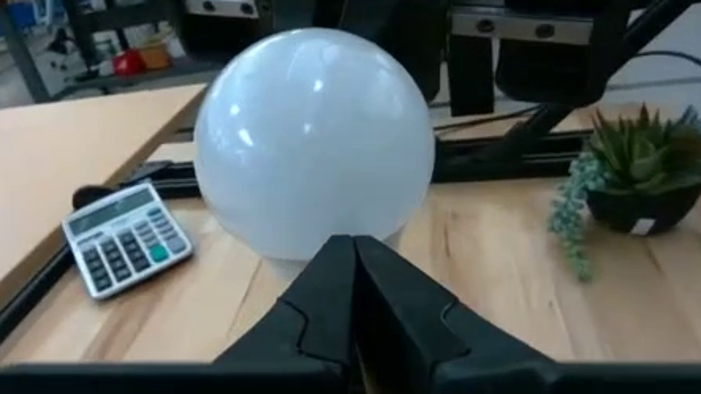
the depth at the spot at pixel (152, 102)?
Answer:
110.9 cm
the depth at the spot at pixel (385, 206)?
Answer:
12.2 cm
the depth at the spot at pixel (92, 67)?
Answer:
312.0 cm
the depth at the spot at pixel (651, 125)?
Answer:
44.6 cm
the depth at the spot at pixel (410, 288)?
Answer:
8.0 cm
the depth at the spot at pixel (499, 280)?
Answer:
47.8 cm
